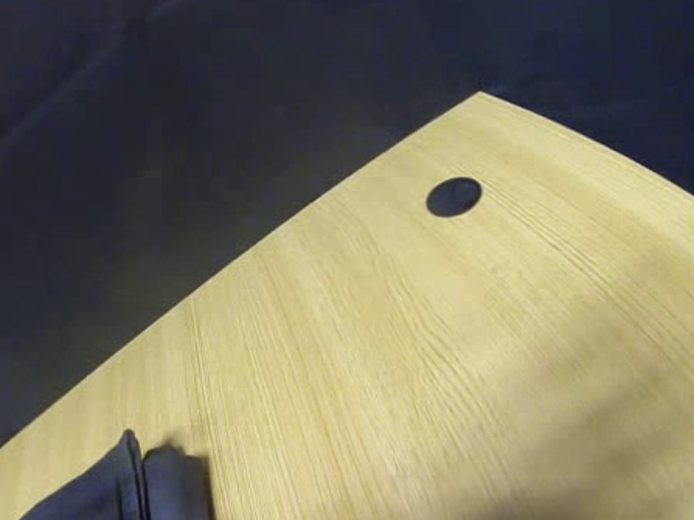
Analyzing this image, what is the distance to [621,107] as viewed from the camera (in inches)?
22.26

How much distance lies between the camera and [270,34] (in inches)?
15.99

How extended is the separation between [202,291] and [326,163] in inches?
8.67

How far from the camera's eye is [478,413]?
0.929ft

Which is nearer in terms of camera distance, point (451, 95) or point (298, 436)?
point (298, 436)

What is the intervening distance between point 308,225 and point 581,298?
0.306m

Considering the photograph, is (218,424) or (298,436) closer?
(298,436)

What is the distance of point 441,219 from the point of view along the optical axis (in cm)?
42.5

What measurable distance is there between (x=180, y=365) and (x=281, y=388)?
0.513 feet

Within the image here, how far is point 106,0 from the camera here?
1.069 feet

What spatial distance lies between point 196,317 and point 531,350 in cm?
37.1

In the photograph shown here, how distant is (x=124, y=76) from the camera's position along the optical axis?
1.244 ft

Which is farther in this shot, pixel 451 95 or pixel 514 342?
pixel 451 95

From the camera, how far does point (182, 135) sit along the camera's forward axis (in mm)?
441

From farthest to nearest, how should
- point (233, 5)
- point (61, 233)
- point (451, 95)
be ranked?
1. point (451, 95)
2. point (61, 233)
3. point (233, 5)

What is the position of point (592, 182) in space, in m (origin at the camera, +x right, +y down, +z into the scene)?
(0.198, -0.078, 0.360)

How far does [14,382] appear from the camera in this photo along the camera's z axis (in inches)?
21.48

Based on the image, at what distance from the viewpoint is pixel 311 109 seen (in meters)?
0.474

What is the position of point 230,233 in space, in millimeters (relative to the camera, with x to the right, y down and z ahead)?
(-127, -35, 539)

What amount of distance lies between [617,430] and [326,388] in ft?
0.698

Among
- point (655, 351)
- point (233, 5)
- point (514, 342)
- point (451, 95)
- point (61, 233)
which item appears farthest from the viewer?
point (451, 95)

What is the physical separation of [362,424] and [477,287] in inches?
5.40

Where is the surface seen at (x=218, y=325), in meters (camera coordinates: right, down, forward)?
(-0.132, 0.075, 0.493)
